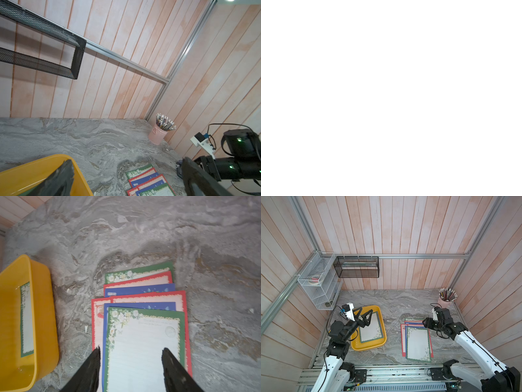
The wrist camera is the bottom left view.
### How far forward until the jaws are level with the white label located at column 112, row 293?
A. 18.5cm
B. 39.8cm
A.

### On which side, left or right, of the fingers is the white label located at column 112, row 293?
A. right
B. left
B.

